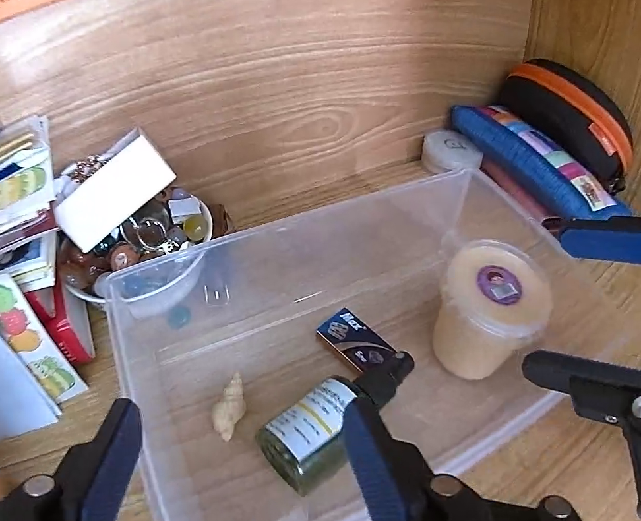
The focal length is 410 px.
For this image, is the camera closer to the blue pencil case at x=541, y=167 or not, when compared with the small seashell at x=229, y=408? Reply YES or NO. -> NO
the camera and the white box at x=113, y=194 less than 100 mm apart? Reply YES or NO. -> NO
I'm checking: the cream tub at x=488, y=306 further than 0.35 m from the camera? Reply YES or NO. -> NO
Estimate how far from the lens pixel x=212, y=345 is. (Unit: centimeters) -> The camera sees pixel x=212, y=345 at a depth of 25.3 cm.
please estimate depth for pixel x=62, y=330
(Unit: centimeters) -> Pixel x=62, y=330 lies at roughly 19.4 cm from the camera.
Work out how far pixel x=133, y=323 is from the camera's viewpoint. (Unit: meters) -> From the lens, pixel x=133, y=323 is about 0.211 m away.
